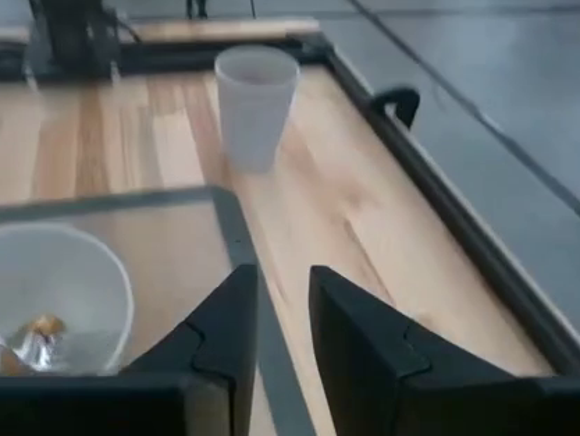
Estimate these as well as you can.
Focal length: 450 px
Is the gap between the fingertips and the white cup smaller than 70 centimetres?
Yes.
